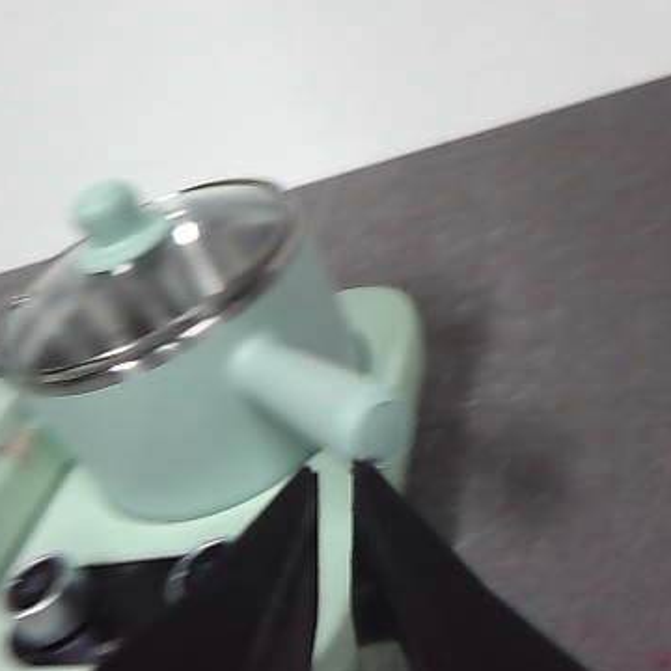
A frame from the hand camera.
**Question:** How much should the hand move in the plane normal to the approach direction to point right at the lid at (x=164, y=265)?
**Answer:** 0.076 m left and 0.055 m down

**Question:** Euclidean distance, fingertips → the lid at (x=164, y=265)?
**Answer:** 0.272 m

